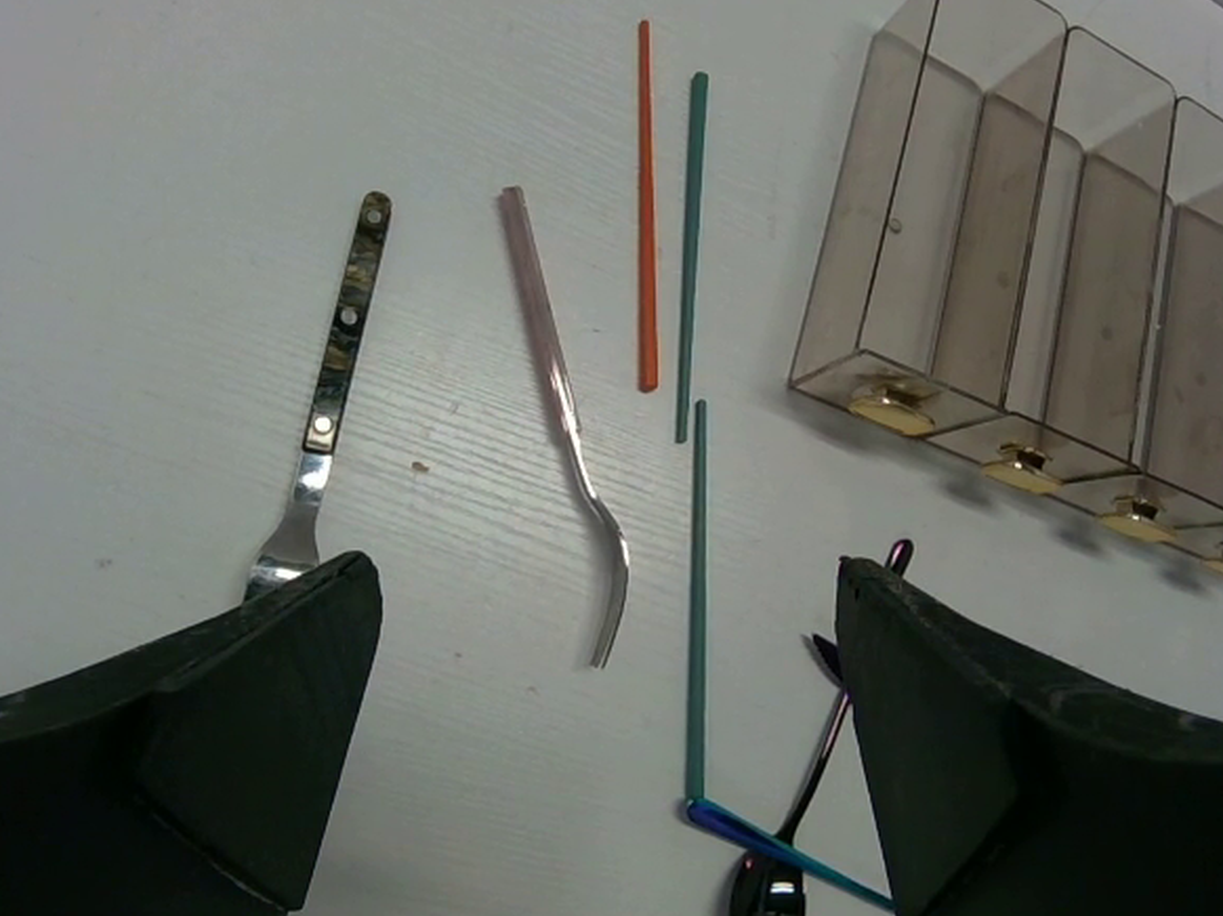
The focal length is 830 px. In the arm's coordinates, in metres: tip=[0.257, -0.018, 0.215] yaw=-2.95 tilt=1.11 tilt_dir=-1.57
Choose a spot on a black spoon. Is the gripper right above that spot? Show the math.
Black spoon: pixel (768, 904)
Going straight down, the gripper lands at: (440, 608)
Error right in the image ≈ 0.142 m
Error up in the image ≈ -0.123 m
Image right, in the arm's axes = (cos(yaw), sin(yaw)) = (cos(-2.95), sin(-2.95)) = (-0.982, -0.190)
Image up, in the arm's axes = (-sin(yaw), cos(yaw)) = (0.190, -0.982)
Move = error right * image right + error up * image up = 0.142 * (-0.982, -0.190) + (-0.123) * (0.190, -0.982) = (-0.163, 0.094) m
Goal = tip + move = (0.257, -0.018) + (-0.163, 0.094) = (0.094, 0.076) m
Distance to move = sqrt((-0.163)^2 + 0.094^2) = 0.188 m
Lined up (within 0.02 m)? 0.188 >= 0.02, so no
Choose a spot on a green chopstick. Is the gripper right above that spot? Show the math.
Green chopstick: pixel (698, 80)
Going straight down, the gripper lands at: (440, 608)
Error right in the image ≈ 0.111 m
Error up in the image ≈ 0.263 m
Image right, in the arm's axes = (cos(yaw), sin(yaw)) = (cos(-2.95), sin(-2.95)) = (-0.982, -0.190)
Image up, in the arm's axes = (-sin(yaw), cos(yaw)) = (0.190, -0.982)
Move = error right * image right + error up * image up = 0.111 * (-0.982, -0.190) + 0.263 * (0.190, -0.982) = (-0.059, -0.279) m
Goal = tip + move = (0.257, -0.018) + (-0.059, -0.279) = (0.198, -0.297) m
Distance to move = sqrt((-0.059)^2 + (-0.279)^2) = 0.285 m
Lined up (within 0.02 m)? 0.285 >= 0.02, so no
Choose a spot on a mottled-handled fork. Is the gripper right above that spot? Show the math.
Mottled-handled fork: pixel (286, 557)
Going straight down, the gripper lands at: (440, 608)
Error right in the image ≈ -0.060 m
Error up in the image ≈ 0.018 m
Image right, in the arm's axes = (cos(yaw), sin(yaw)) = (cos(-2.95), sin(-2.95)) = (-0.982, -0.190)
Image up, in the arm's axes = (-sin(yaw), cos(yaw)) = (0.190, -0.982)
Move = error right * image right + error up * image up = -0.060 * (-0.982, -0.190) + 0.018 * (0.190, -0.982) = (0.062, -0.006) m
Goal = tip + move = (0.257, -0.018) + (0.062, -0.006) = (0.319, -0.024) m
Distance to move = sqrt(0.062^2 + (-0.006)^2) = 0.062 m
Lined up (within 0.02 m)? 0.062 >= 0.02, so no
